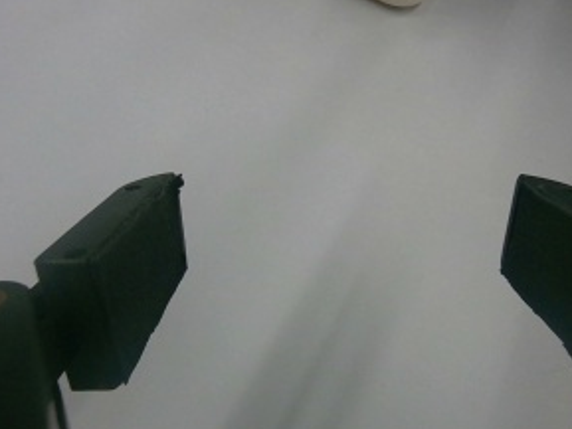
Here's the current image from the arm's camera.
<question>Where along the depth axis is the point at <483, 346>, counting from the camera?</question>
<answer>It's 0.181m away.</answer>
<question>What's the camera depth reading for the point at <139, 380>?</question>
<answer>It's about 0.168m away.</answer>
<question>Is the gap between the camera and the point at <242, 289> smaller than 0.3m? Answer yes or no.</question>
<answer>yes</answer>
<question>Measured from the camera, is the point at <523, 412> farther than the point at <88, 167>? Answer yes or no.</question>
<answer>no</answer>
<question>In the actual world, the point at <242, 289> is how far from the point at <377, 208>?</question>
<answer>Approximately 0.078m.</answer>
